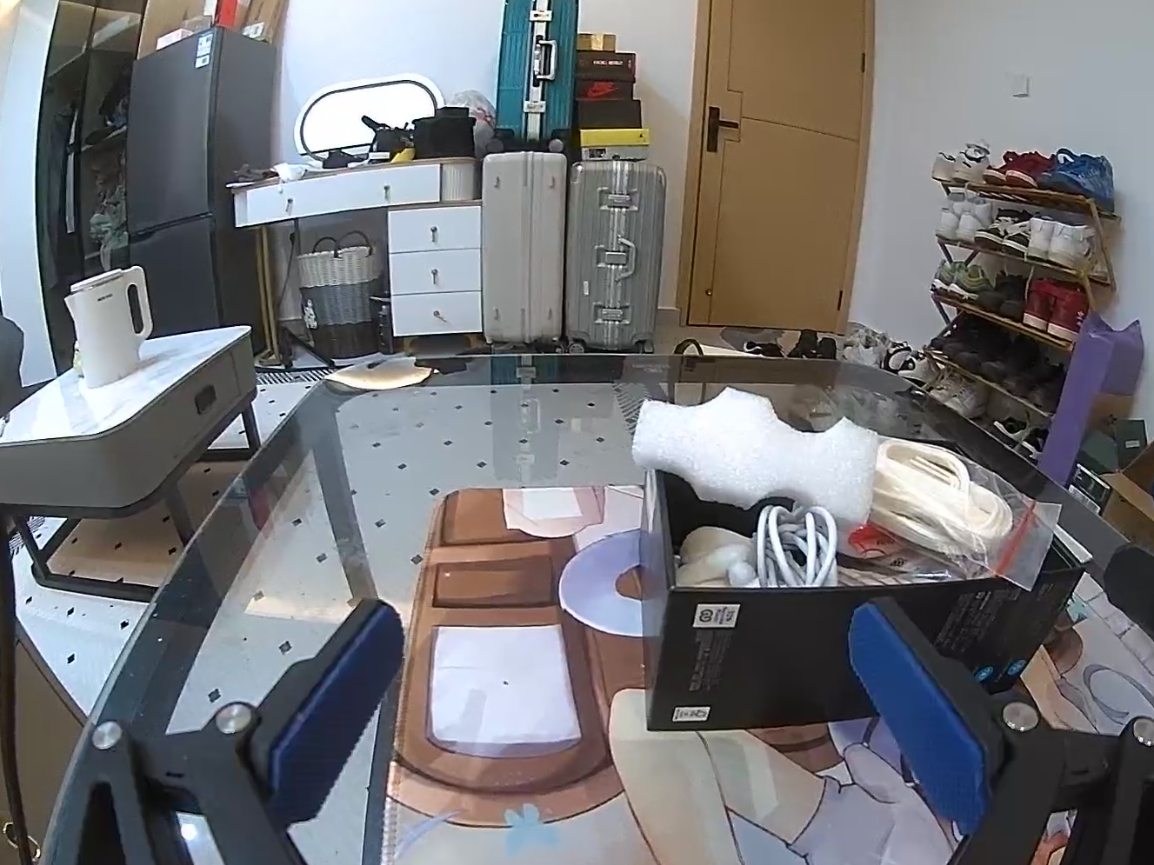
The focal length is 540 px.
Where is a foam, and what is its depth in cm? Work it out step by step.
Pixel: (730, 447)
Edges: (742, 507), (770, 404)
Apparent size = √((770 − 742)² + (507 − 404)²) = 107 px
Actual size ≈ 3.9 cm
Distance = focal length × actual size ÷ apparent size = 540 × 3.9 ÷ 107 = 19.7 cm
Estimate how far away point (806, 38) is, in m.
1.88
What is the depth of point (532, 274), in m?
1.81
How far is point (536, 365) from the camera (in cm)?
56.7
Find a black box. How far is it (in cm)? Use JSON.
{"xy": [595, 114], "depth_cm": 168.6}
